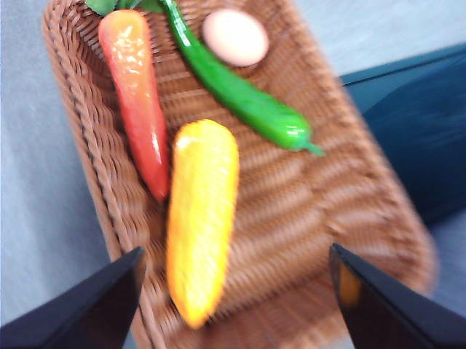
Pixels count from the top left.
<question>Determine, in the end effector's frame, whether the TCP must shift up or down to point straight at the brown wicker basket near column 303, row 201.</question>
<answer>down</answer>
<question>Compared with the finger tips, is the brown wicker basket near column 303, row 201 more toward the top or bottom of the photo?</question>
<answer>top</answer>
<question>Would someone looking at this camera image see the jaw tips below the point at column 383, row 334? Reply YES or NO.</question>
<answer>NO</answer>
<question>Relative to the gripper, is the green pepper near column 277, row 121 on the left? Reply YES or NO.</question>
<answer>NO</answer>
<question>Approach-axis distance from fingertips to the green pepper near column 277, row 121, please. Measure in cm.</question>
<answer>16.0</answer>
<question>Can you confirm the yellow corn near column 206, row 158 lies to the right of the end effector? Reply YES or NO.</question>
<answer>NO</answer>
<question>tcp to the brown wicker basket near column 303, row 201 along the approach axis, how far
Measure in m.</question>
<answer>0.152</answer>
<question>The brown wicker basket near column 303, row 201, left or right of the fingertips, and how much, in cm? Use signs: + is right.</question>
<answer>5.5</answer>
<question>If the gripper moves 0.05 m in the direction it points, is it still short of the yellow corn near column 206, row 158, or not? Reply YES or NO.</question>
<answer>YES</answer>
